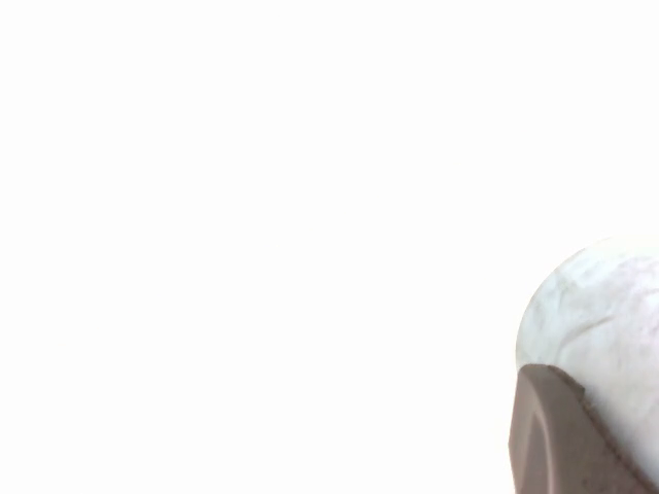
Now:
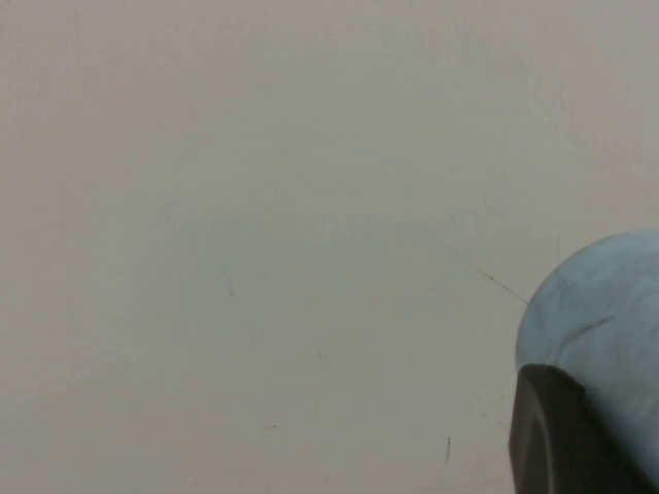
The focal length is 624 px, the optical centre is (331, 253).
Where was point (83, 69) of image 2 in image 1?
out of view
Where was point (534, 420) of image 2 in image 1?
on the gripper
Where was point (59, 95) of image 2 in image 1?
out of view
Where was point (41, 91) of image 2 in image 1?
out of view
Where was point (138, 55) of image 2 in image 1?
out of view
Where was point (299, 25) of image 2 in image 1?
out of view
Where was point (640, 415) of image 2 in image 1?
on the gripper
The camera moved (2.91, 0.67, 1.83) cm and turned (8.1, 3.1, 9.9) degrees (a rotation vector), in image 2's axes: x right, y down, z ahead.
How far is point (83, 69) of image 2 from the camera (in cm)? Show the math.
Match in image 1: out of view, so can't triangulate
Depth ≈ 38.6 cm
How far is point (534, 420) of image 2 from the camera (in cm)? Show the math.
Match in image 1: it moves with the camera, so can't triangulate
Depth ≈ 10.3 cm
